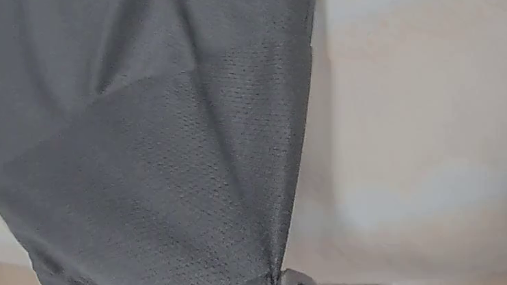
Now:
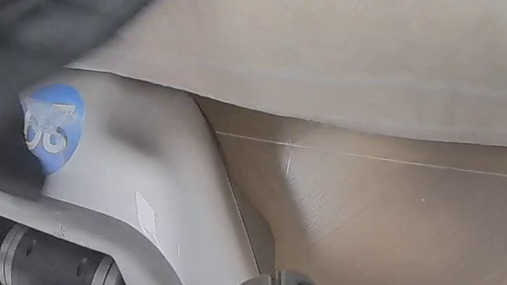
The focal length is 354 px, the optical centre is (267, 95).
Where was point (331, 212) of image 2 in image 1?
out of view
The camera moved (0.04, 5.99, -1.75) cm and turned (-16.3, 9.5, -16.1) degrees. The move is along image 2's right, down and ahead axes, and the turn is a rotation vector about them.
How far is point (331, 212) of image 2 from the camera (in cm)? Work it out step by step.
In image 1: out of view, so can't triangulate
Depth ≈ 51.0 cm
